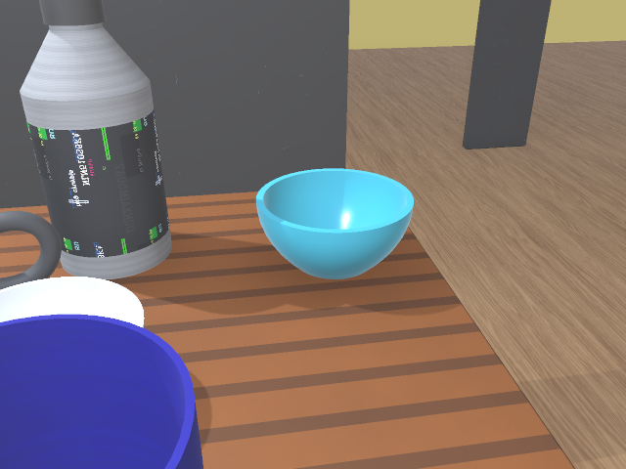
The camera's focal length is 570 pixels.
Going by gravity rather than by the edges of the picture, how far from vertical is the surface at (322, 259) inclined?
about 24°
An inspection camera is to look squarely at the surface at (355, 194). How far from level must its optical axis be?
about 19°
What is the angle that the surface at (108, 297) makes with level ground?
about 72°
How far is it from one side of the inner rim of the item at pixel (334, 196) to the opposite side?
about 8 centimeters
